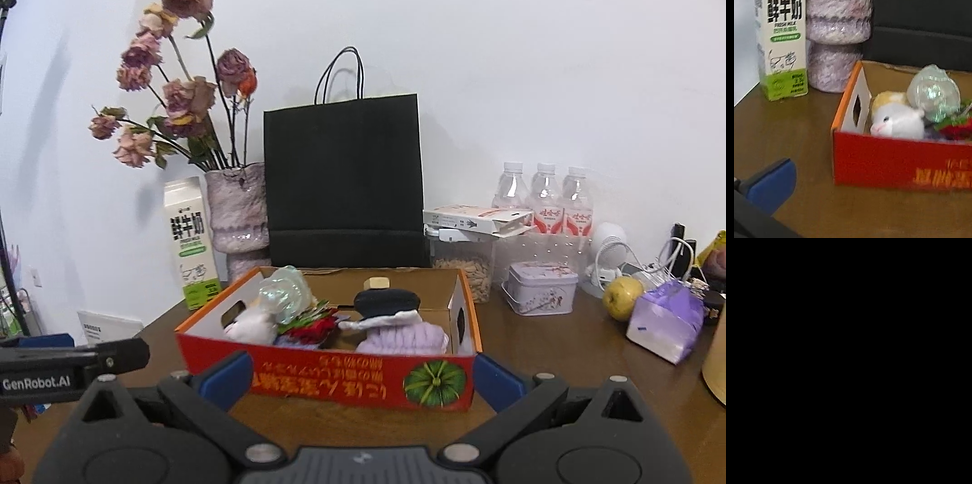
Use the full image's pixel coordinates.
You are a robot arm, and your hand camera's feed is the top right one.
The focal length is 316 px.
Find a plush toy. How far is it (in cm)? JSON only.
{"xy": [898, 120], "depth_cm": 35.8}
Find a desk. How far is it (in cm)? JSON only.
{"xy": [780, 139], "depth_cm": 40.4}
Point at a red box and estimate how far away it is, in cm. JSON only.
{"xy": [965, 169], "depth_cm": 32.0}
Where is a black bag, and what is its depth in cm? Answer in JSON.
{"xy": [953, 0], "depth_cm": 49.8}
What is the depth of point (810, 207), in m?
0.297
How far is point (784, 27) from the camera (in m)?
0.473
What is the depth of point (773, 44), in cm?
47.2
